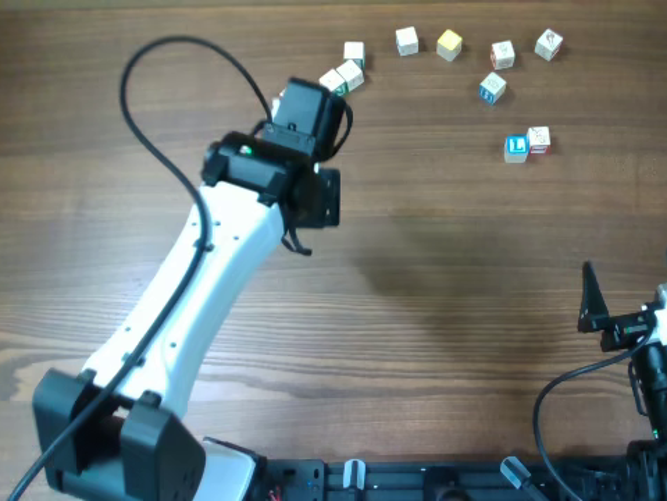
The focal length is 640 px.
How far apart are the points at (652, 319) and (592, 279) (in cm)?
7.7
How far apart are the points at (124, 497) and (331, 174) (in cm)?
38.2
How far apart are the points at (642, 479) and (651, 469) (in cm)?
2.1
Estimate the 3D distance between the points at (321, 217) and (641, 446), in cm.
43.5
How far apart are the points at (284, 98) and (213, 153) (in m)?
0.090
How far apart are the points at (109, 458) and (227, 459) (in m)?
0.186
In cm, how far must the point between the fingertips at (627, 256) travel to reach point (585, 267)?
5.2
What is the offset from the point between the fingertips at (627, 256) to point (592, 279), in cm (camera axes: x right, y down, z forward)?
-4.8, 2.5, -2.4
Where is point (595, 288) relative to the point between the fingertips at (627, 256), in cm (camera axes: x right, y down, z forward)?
-4.7, 3.5, -3.4
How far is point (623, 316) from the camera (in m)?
0.681
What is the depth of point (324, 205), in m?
0.698
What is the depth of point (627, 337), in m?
0.674
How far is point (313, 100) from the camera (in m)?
0.574
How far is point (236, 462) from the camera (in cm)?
64.2
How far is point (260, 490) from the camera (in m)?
0.699
